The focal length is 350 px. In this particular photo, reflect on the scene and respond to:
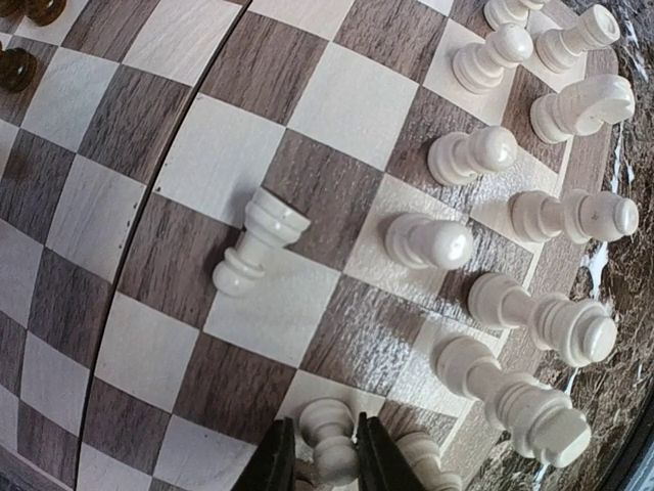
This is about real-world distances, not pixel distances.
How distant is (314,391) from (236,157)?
2.78 inches

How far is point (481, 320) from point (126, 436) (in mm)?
120

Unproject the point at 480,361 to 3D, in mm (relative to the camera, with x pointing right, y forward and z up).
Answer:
(46, 88, -32)

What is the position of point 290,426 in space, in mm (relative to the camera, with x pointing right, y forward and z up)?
(-8, 89, -50)

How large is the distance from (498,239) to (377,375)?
0.186 ft

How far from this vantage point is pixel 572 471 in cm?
14.5

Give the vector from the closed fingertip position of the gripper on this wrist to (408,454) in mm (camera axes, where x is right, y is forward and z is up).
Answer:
(26, 3, -11)

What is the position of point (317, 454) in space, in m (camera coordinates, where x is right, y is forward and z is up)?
(0.000, 0.081, -0.054)

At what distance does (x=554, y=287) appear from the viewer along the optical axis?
0.347ft

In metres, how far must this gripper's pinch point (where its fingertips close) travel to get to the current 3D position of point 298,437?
0.011

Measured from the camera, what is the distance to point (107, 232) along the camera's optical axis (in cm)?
8.9

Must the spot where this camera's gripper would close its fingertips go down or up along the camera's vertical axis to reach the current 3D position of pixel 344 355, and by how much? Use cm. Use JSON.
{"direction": "up", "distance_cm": 2.3}

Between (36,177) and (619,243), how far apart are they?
253 mm

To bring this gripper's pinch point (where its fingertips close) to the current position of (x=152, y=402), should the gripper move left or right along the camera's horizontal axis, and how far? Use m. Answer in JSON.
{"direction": "left", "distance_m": 0.054}

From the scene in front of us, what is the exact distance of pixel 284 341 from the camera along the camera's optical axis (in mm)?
96

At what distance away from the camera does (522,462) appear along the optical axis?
0.138m

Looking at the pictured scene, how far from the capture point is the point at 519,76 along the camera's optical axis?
3.89 inches

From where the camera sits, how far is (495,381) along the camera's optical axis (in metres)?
0.078

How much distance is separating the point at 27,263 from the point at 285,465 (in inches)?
3.92

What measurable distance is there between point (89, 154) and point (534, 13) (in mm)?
166

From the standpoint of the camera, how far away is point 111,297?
0.296ft

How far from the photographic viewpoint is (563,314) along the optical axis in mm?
63
